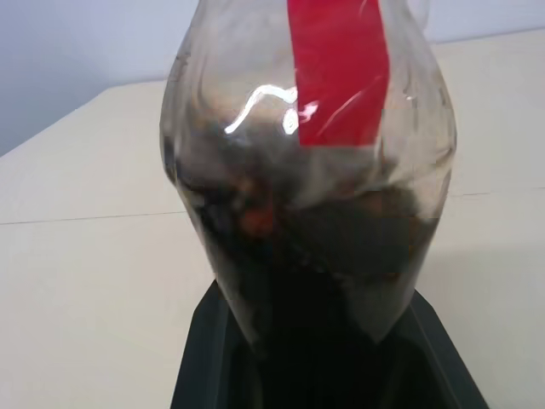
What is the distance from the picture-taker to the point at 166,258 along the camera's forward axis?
193mm

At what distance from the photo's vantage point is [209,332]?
0.204 feet

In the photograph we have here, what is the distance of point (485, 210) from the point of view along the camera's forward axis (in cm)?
18.4

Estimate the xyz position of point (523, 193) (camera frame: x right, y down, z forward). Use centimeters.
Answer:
(14.1, -0.7, 19.1)

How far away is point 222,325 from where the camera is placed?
6.2cm

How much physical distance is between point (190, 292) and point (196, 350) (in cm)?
11.2

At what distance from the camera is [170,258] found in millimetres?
193

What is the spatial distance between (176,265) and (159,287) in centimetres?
1.6

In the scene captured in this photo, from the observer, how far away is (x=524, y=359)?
119mm

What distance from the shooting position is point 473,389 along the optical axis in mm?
62

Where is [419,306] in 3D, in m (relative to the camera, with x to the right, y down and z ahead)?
(0.031, 0.022, 0.073)

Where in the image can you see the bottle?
[306, 170]

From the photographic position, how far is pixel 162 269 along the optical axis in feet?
0.610

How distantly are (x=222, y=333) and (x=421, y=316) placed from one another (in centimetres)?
4.1

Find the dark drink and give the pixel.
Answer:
[341,248]
